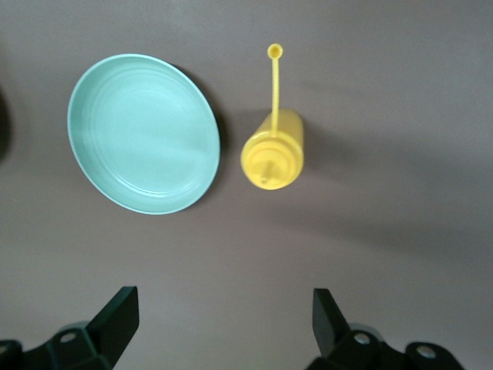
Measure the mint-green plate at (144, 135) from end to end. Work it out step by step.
Physical size ≈ 19.9 cm
Endpoints: (105, 58), (181, 209)
Size in the image = √((181 − 105)² + (209 − 58)²) = 169 px
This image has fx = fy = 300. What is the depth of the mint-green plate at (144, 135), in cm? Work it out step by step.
Depth = focal length × physical size / size in the image = 300 × 19.9 / 169 = 35.3 cm
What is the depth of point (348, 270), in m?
0.411
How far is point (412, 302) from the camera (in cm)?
41.3
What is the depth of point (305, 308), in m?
0.448
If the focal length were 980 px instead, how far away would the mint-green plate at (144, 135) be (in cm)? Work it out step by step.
Depth = focal length × physical size / size in the image = 980 × 19.9 / 169 = 115.4 cm
